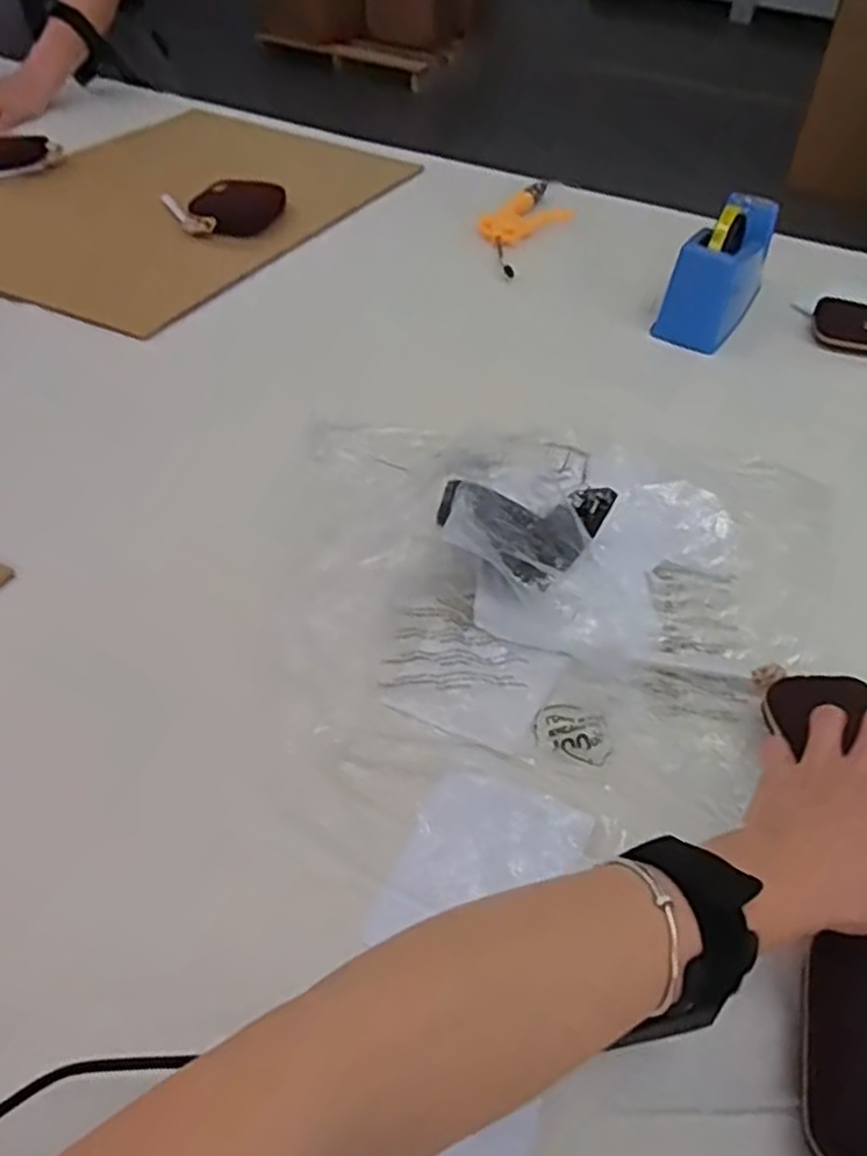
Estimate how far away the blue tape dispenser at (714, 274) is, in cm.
86.2
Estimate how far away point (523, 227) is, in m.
0.975
